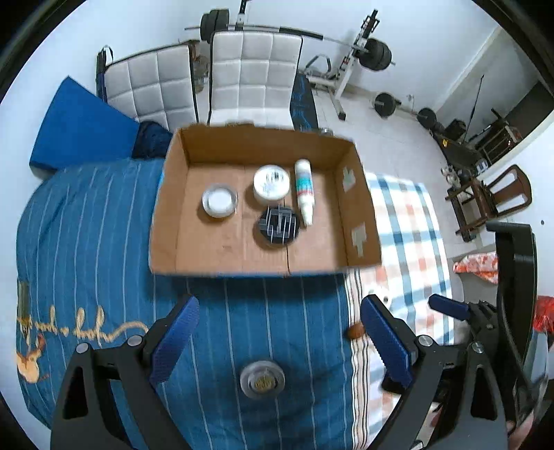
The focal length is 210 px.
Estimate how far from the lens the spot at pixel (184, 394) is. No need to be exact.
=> 10 in
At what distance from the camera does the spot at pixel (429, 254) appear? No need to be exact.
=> 17 in
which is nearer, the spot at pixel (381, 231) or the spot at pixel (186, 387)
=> the spot at pixel (186, 387)
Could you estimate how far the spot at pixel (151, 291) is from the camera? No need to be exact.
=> 12 in
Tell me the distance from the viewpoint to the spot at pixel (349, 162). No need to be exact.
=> 15 in
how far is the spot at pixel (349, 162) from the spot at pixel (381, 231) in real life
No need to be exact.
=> 7 in
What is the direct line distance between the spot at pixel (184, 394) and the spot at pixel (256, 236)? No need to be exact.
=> 12 in
